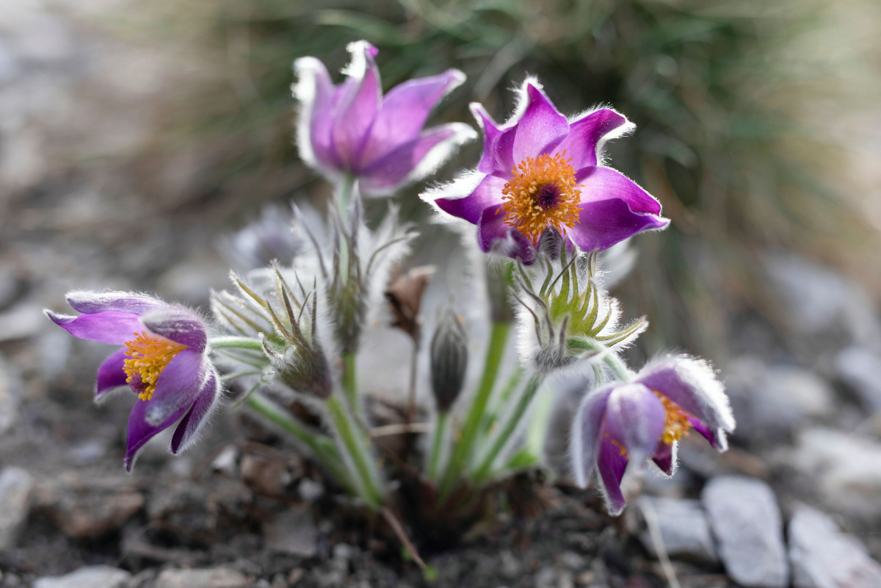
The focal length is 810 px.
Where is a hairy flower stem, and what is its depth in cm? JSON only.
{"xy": [475, 411], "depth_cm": 20.9}
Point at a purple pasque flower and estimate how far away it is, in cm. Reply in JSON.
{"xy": [548, 181], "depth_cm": 17.0}
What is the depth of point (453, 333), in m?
0.20
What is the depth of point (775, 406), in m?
0.30
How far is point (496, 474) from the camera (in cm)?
21.4
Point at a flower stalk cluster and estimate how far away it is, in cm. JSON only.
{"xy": [348, 295], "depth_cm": 18.8}
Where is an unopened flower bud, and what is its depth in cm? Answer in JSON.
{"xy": [448, 359], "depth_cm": 20.5}
